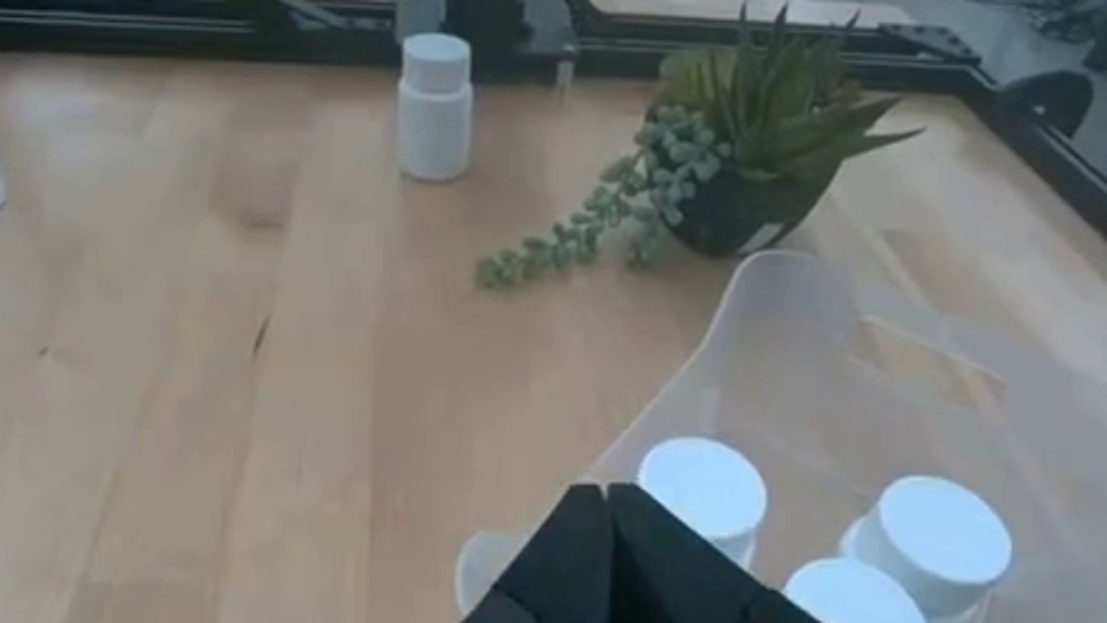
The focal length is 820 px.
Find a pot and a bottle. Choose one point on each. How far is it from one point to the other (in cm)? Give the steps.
Pot: at (739, 214), depth ≈ 40.1 cm
Bottle: at (438, 94), depth ≈ 43.2 cm
Offset in the image plane ≈ 16.7 cm
Depth offset = 43.2 - 40.1 = 3.1 cm
Distance = √(offset in the image plane² + depth offset²) = √(16.7² + 3.1²) = 17.0 cm
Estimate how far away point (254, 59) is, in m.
0.557
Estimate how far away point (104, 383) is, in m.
0.332
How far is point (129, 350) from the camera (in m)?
0.346
